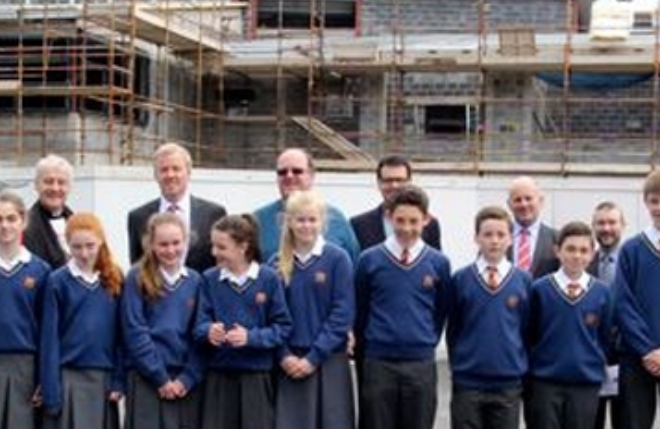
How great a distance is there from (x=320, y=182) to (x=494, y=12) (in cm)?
1734

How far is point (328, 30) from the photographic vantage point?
3138 cm

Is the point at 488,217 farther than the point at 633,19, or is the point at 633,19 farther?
the point at 633,19

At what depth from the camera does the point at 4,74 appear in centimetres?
2304

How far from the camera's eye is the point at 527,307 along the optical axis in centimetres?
593

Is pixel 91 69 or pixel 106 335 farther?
pixel 91 69

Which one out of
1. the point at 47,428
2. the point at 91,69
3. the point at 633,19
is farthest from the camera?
the point at 633,19

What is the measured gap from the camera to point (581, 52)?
24.0m

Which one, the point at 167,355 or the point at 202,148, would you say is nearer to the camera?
the point at 167,355

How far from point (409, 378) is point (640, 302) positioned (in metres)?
1.30

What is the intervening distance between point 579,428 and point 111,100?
50.4ft

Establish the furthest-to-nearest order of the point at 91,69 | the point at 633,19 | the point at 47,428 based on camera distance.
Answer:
the point at 633,19 > the point at 91,69 > the point at 47,428

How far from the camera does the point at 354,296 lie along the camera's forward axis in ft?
19.1

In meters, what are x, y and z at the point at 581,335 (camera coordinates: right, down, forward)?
(1.31, 0.63, 5.85)

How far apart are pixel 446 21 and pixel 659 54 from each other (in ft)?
28.7

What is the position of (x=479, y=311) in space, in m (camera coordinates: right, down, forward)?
(0.78, 0.51, 5.83)

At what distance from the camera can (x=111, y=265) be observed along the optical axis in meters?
5.79

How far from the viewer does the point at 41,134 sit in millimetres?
22078

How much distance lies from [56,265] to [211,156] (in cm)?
1933

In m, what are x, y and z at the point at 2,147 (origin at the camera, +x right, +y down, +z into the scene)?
(-6.81, -1.41, 23.01)

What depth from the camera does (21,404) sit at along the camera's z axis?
559 centimetres

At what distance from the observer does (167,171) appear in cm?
633

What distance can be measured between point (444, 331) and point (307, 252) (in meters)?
0.89
